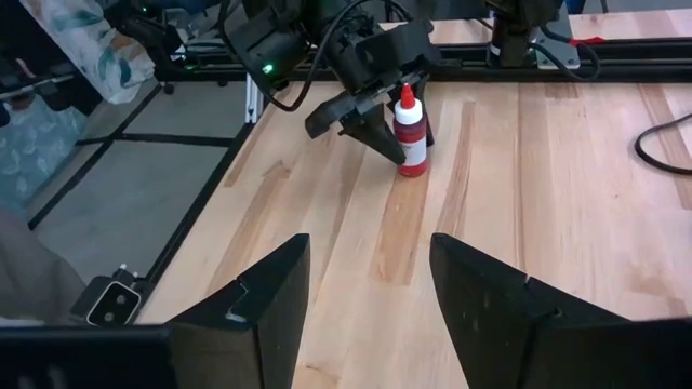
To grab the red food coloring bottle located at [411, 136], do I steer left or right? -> right
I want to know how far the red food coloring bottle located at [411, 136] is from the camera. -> approx. 381 millimeters
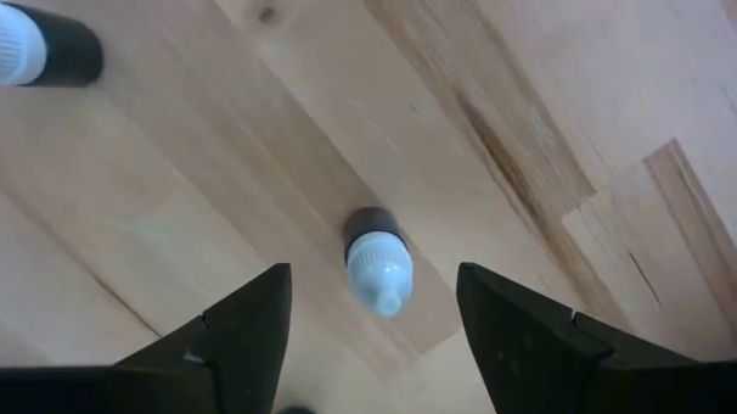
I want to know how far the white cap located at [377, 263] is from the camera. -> approx. 97 millimeters
